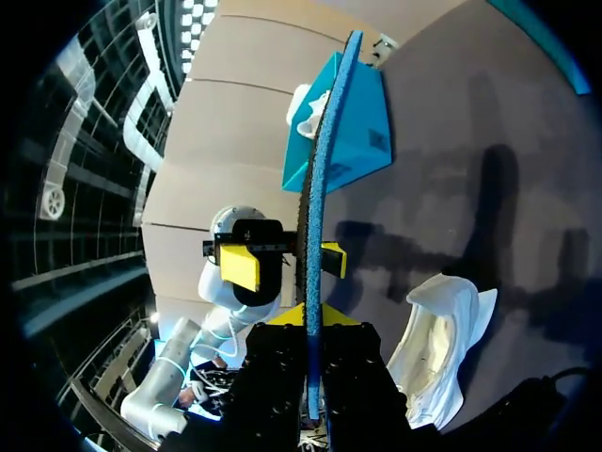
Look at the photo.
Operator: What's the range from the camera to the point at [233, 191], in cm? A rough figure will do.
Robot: 157 cm
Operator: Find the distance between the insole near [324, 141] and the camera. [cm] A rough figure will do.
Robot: 8 cm
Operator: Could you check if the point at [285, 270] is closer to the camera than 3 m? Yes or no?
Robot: yes
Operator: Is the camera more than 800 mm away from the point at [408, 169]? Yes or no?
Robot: no
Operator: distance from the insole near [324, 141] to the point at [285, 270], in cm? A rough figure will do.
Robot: 174 cm
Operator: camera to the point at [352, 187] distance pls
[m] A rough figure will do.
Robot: 0.51 m
